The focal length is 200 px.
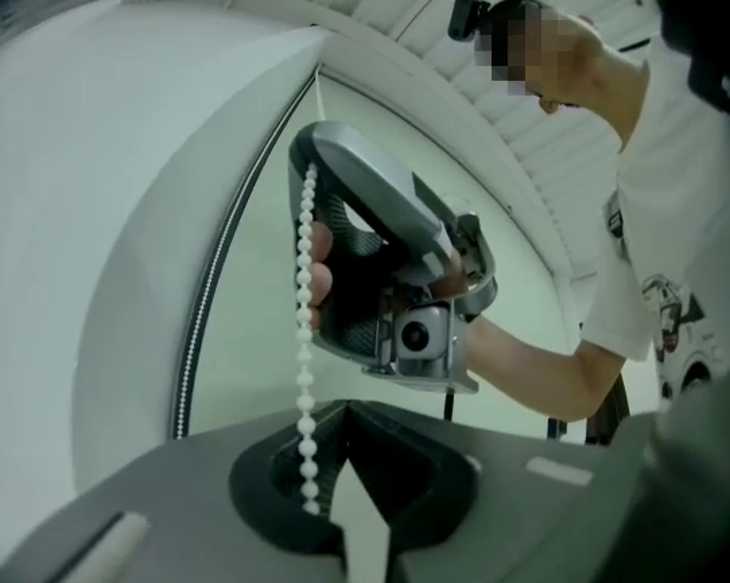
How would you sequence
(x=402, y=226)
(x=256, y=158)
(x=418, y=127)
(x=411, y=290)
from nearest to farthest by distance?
1. (x=402, y=226)
2. (x=411, y=290)
3. (x=256, y=158)
4. (x=418, y=127)

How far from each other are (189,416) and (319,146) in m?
0.319

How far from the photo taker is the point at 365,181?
88mm

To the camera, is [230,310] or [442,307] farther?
[230,310]

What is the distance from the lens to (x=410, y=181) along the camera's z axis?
9.9 centimetres

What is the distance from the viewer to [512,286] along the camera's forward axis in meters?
0.977

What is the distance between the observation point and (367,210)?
9.8cm

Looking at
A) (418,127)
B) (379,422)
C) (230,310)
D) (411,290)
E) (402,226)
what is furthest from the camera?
(418,127)

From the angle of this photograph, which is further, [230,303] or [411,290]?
[230,303]

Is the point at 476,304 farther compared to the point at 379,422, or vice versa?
the point at 476,304

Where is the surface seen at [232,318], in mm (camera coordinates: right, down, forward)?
(-190, 37, 256)

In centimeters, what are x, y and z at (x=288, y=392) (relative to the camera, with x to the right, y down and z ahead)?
(-11.1, 14.9, 26.6)

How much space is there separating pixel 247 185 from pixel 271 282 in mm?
216

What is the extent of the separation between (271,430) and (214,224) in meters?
0.356

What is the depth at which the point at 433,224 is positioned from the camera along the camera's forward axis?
109 millimetres

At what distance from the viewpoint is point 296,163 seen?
0.275 ft

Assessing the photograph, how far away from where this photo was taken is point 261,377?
25.3 centimetres

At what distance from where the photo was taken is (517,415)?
2.087 feet

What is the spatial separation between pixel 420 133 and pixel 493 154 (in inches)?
23.28

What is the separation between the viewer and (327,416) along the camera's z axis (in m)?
0.081

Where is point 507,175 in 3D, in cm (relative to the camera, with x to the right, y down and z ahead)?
(110.1, -89.6, 131.0)

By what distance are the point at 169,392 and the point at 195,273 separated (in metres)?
0.171

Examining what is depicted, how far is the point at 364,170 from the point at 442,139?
140.1 centimetres
